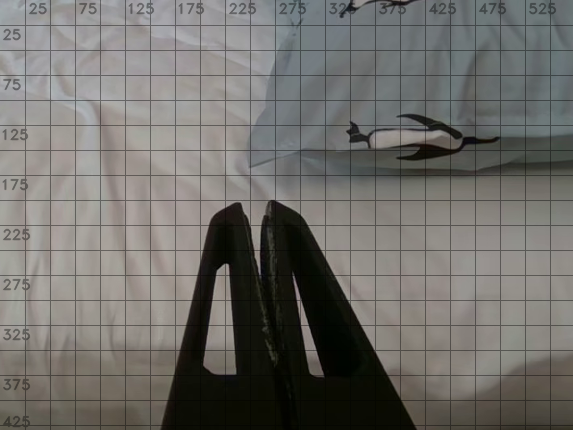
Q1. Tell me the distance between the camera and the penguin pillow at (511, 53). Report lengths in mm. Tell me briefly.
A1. It's roughly 403 millimetres from the lens.

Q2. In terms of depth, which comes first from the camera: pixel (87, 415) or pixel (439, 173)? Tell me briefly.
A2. Closer: pixel (87, 415)

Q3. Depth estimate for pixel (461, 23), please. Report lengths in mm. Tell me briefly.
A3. I'd estimate 409 millimetres.

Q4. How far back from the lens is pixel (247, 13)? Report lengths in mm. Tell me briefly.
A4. Its depth is about 757 millimetres.

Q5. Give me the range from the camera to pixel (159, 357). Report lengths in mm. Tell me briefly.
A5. Depth: 354 millimetres.

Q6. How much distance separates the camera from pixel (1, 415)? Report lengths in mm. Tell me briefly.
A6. Estimated at 358 millimetres.

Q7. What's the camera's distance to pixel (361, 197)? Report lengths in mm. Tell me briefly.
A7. About 449 millimetres from the camera.

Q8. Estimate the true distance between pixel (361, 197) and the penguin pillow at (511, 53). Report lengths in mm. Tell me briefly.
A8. Estimated: 150 millimetres.

